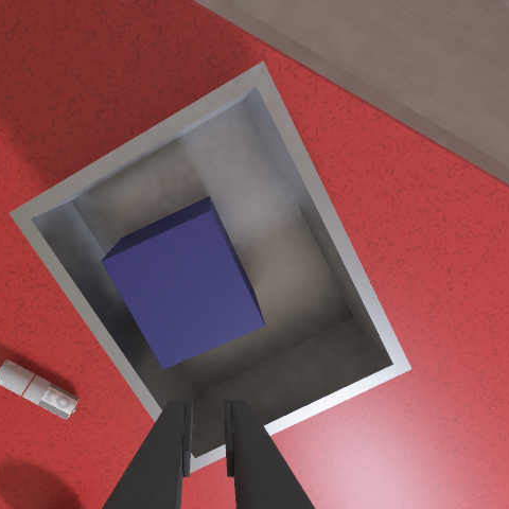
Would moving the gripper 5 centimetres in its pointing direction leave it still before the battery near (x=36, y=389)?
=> yes
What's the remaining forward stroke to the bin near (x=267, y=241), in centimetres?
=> 12.8 centimetres
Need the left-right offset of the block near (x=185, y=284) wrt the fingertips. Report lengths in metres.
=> 0.011 metres to the left
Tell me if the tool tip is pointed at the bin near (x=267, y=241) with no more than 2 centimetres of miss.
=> no
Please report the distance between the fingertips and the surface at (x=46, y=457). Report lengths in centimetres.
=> 21.5 centimetres
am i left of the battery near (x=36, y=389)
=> no
